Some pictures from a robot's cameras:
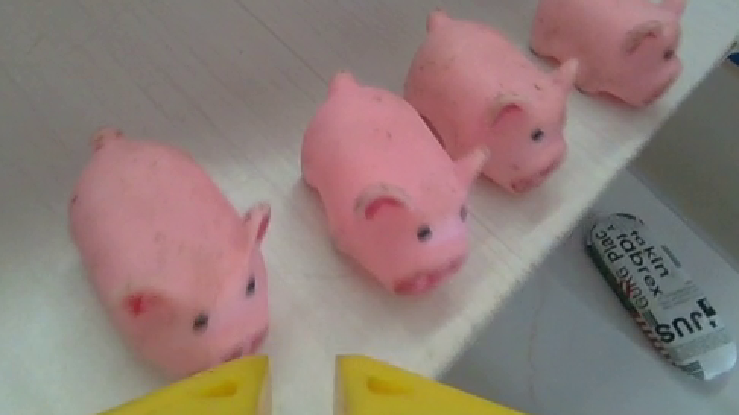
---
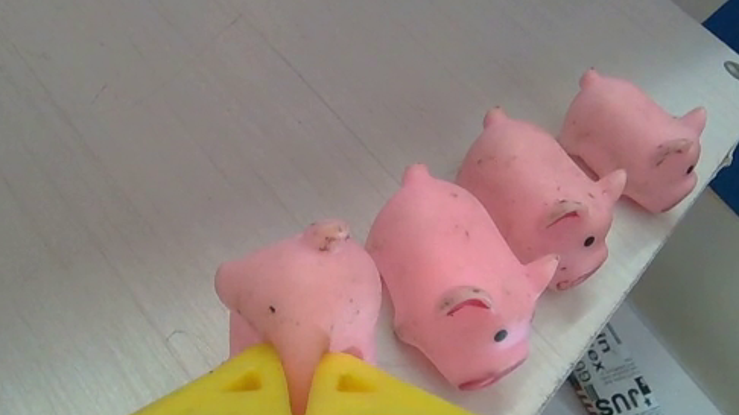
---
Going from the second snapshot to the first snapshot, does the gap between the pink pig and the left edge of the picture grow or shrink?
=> shrink
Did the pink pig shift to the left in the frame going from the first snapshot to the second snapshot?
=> no
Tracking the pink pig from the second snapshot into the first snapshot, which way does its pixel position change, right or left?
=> left
